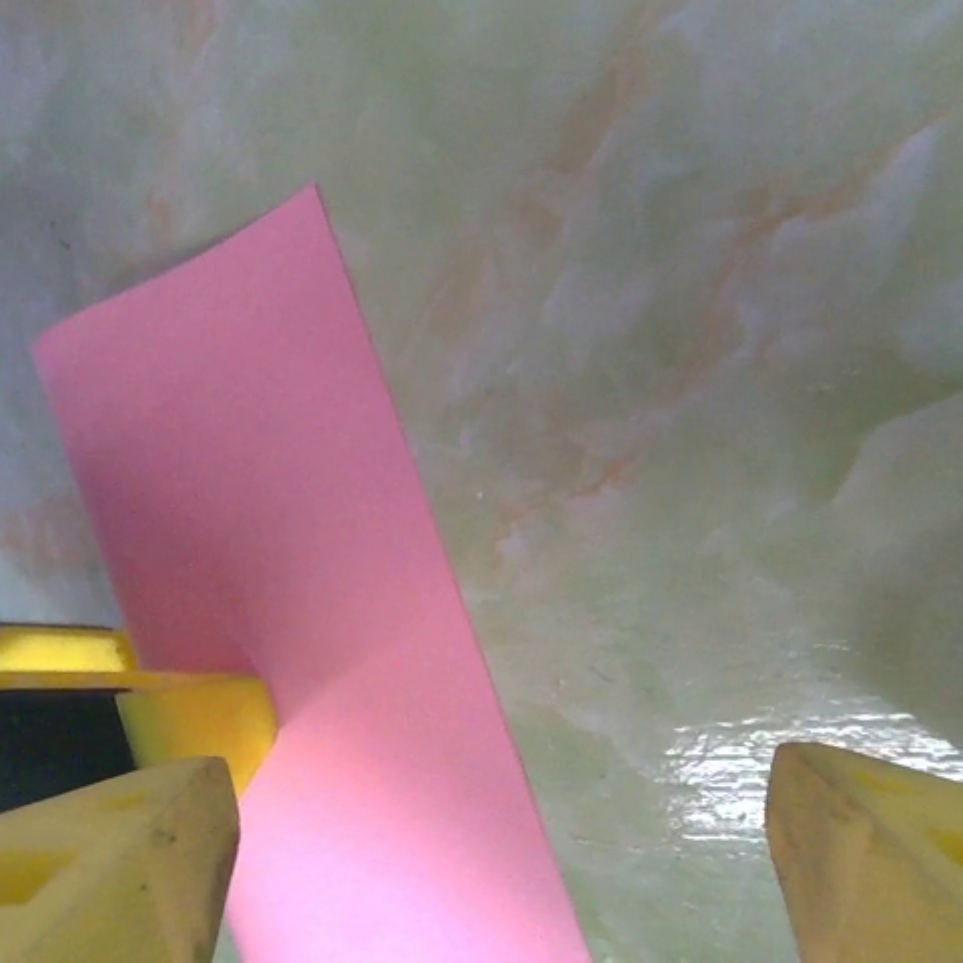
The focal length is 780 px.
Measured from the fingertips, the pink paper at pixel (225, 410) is 12 cm away.
